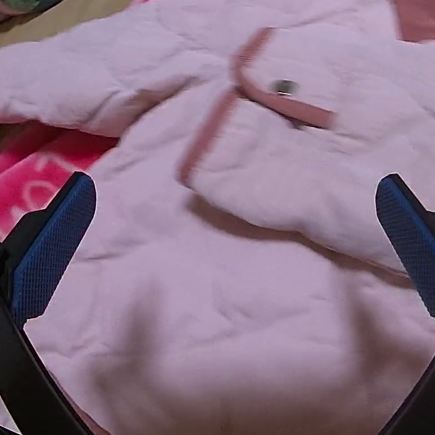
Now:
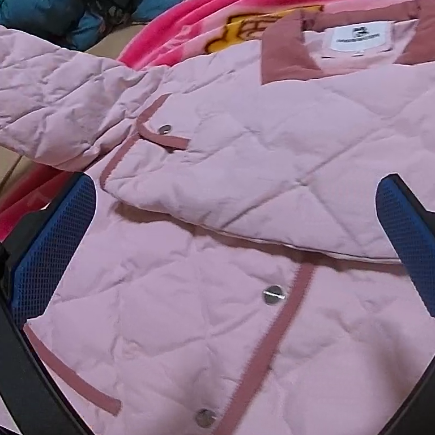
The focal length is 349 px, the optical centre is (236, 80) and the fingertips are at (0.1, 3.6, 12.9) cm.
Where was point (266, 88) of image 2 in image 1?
[427, 49]
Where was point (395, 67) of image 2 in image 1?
out of view
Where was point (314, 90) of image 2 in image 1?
out of view
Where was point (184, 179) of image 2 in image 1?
[336, 182]
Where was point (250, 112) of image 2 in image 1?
[424, 84]
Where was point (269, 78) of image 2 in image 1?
[414, 32]
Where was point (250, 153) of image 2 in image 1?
out of view
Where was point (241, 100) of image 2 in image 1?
[395, 60]
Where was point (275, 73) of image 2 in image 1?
[419, 26]
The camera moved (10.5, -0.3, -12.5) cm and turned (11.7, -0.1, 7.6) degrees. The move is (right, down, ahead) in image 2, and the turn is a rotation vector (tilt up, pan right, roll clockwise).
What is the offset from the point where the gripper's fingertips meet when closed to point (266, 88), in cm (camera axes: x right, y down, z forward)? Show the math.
Match in image 1: (427, 49)
Lens distortion: too large to triangulate
Depth by eye: about 34.1 cm
Right of the camera = (x - centre x) * depth / focal length = (266 - 236) * 34.1 / 349 = 2.9 cm
Down from the camera = (y - centre y) * depth / focal length = (88 - 80) * 34.1 / 349 = 0.8 cm
Offset = (right, down, depth) - fingertips = (2.9, 0.8, 34.1) - (0.1, 3.6, 12.9) = (2.8, -2.8, 21.2) cm
Between the fingers? no
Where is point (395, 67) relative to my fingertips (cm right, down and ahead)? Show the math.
Match in image 1: out of view, so can't triangulate
Depth by eye: about 29.0 cm
Right of the camera: about 14.3 cm
Down from the camera: about -1.2 cm
Offset = (right, down, depth) - fingertips = (14.3, -1.2, 29.0) - (0.1, 3.6, 12.9) = (14.2, -4.8, 16.1) cm
Between the fingers? no
